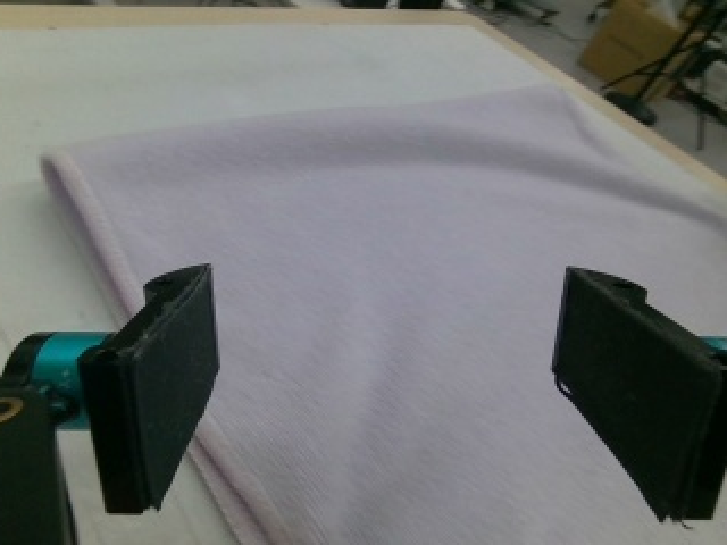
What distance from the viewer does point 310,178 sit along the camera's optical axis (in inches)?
9.90

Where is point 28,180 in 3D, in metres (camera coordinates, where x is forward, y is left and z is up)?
(0.192, 0.136, 0.037)

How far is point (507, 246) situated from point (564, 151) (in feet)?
0.465

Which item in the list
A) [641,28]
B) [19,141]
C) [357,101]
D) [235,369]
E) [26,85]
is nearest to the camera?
[235,369]

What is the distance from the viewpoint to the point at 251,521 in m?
0.136

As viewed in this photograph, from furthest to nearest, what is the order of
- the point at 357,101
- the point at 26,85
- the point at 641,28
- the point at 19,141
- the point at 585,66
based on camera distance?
the point at 585,66
the point at 641,28
the point at 357,101
the point at 26,85
the point at 19,141

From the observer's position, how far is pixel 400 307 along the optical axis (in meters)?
0.209

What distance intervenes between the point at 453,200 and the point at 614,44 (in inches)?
113.87

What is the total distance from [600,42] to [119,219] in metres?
3.077

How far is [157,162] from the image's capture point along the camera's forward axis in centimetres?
21.8

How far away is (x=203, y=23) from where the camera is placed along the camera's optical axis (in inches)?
13.16

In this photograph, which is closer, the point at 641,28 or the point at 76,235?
the point at 76,235

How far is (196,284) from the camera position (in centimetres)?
8.8

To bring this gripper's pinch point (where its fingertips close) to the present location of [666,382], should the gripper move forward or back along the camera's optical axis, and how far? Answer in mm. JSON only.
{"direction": "back", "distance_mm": 40}

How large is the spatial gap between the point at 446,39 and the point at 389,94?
16.2 cm

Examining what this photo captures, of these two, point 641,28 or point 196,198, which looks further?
point 641,28

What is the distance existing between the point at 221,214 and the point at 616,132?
1.211 ft

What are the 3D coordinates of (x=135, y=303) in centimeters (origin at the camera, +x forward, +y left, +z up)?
(16.7, 7.9, -1.1)

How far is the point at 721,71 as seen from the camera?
2.766 m

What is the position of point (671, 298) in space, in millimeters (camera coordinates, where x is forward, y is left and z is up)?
(281, -170, -15)

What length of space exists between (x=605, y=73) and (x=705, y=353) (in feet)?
10.099

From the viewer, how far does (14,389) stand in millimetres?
63

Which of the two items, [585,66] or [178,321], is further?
[585,66]

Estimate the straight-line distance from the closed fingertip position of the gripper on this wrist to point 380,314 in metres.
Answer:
0.090

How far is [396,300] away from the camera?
212 millimetres

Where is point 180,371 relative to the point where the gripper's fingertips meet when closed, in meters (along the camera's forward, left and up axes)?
(-0.035, 0.034, -0.009)

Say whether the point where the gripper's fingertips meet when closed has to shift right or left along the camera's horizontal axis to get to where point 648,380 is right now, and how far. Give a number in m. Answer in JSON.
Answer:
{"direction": "right", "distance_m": 0.040}
